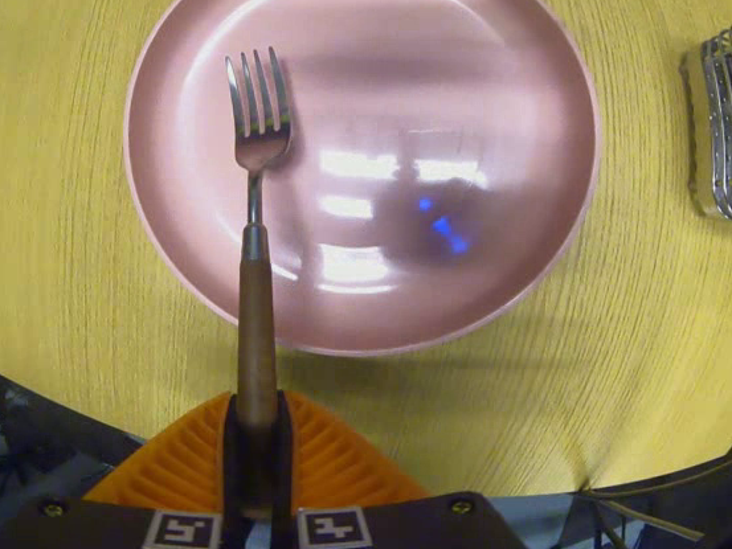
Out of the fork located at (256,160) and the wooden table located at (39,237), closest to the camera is the fork.
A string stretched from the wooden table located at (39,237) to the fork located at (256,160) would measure 6.3 inches.
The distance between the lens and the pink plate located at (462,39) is 6.2 inches.
